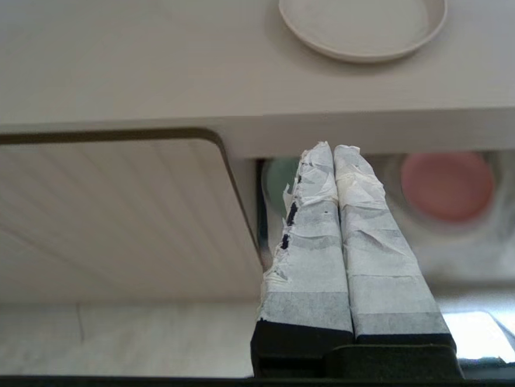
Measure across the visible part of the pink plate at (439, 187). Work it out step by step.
Physical size: about 19.2 cm
Edge pixels: (402, 187), (493, 187)
Size in pixels = 493 - 402 = 91 px
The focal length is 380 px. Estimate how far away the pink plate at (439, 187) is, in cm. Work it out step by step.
Depth = focal length * physical size / size in pixels = 380 * 19.2 / 91 = 80.2 cm
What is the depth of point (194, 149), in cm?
43.2
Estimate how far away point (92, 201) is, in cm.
53.6
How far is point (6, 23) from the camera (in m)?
0.475
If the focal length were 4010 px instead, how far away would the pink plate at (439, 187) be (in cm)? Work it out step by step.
Depth = focal length * physical size / size in pixels = 4010 * 19.2 / 91 = 846.1 cm
